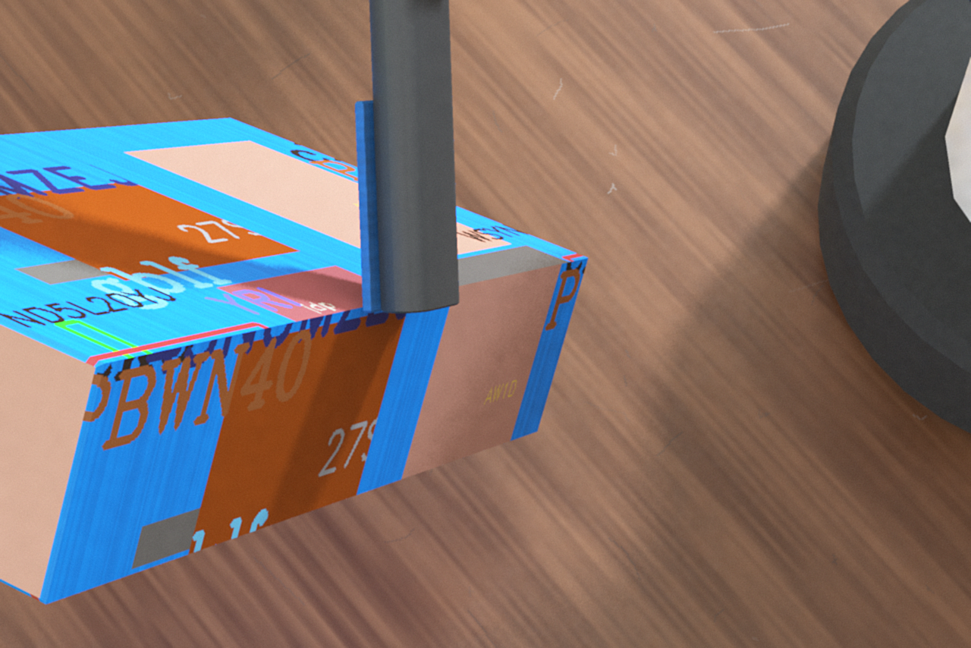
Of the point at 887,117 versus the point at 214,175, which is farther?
the point at 887,117

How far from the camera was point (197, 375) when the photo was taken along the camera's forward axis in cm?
37.1

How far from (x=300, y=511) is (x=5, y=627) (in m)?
0.141

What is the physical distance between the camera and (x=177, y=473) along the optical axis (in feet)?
1.235

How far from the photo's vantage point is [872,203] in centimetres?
53.8

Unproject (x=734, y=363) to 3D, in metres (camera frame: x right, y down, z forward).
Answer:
(0.056, 0.009, 0.560)

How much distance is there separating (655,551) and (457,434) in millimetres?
91

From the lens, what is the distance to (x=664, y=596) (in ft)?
1.761

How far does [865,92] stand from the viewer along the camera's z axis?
55.0 centimetres

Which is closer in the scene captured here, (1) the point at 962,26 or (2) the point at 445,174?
(2) the point at 445,174

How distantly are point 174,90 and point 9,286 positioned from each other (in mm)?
229

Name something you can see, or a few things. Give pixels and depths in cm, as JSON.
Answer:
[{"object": "box", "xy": [230, 347], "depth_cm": 37.7}]

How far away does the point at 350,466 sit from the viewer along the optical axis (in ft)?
1.409

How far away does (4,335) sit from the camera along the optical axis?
0.353m

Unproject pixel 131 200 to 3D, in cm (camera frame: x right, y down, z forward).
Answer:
(-6.2, -2.2, 43.7)

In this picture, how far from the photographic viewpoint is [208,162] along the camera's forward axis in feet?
1.579

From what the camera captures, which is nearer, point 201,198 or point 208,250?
point 208,250

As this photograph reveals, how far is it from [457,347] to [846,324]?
14.3cm
